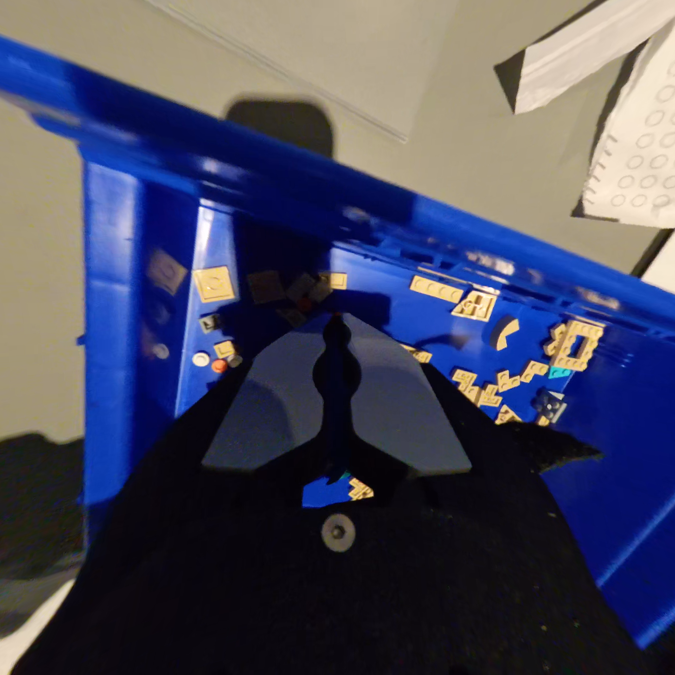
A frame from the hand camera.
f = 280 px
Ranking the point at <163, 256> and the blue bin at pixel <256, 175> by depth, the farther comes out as the point at <163, 256>.
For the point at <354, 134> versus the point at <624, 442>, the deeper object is the point at <624, 442>.
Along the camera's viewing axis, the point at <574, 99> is 5.5 inches out.
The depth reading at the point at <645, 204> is 5.9 inches.
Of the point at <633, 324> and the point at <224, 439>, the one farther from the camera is the point at <633, 324>.
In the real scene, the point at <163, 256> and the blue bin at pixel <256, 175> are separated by 3.1 inches, point to point.
